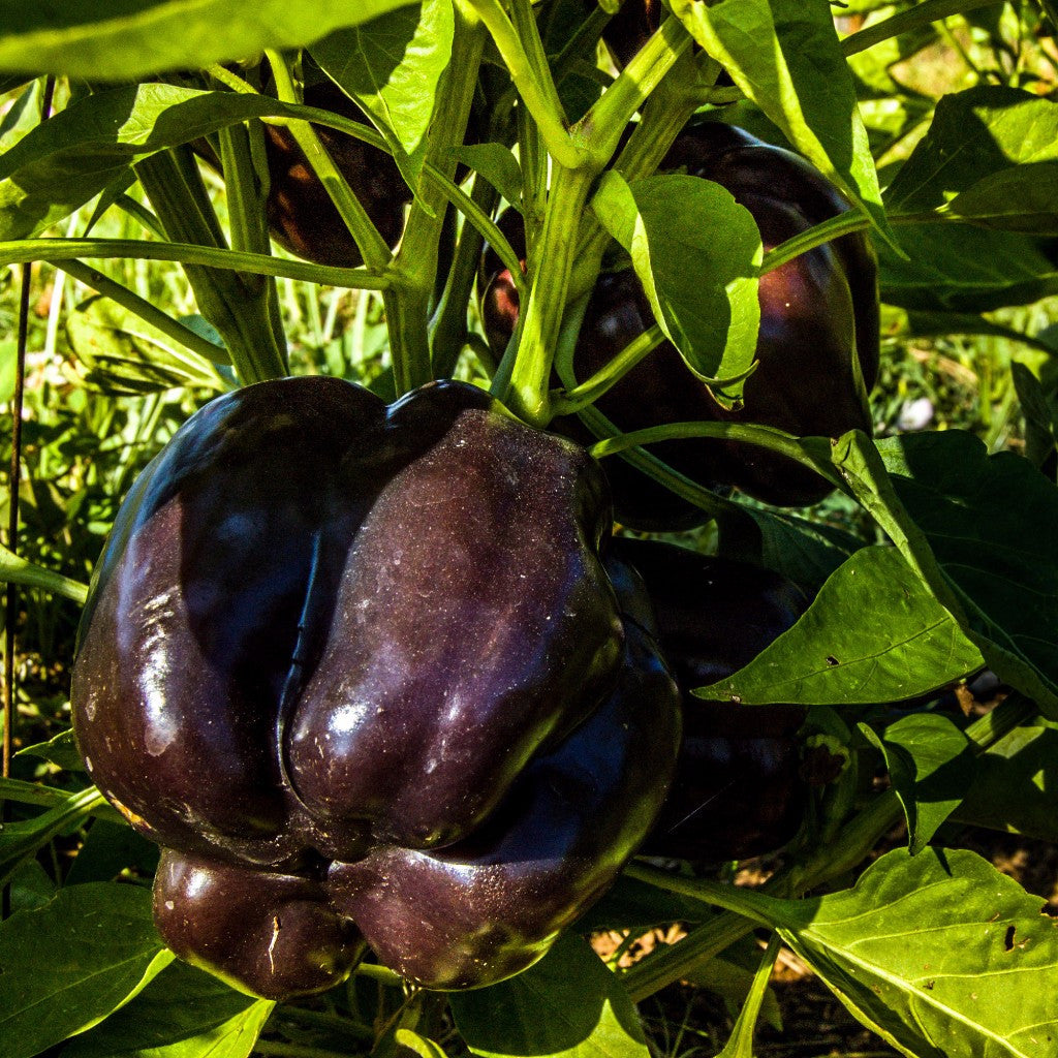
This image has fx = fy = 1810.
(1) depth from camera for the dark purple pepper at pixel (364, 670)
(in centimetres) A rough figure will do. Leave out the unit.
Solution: 27
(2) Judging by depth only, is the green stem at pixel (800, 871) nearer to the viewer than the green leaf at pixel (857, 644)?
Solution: No.
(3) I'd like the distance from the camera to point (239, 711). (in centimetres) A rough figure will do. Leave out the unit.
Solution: 28
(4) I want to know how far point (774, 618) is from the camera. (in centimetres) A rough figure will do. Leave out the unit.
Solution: 35
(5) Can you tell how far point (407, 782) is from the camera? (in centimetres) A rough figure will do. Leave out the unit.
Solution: 27
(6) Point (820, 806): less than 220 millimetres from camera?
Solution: No.
